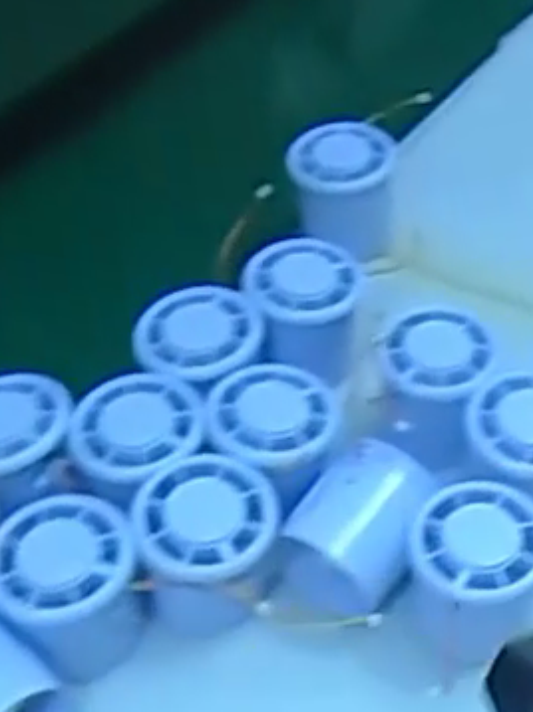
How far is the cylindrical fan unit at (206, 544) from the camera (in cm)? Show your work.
Endpoints: (204, 454), (204, 636)
Actual size ≈ 7.5 cm
Size in pixels = 636 − 454 = 182 px
Focal length ≈ 1210 px
Distance from the camera = focal length × actual size ÷ size in pixels = 1210 × 7.5 ÷ 182 = 49.9 cm
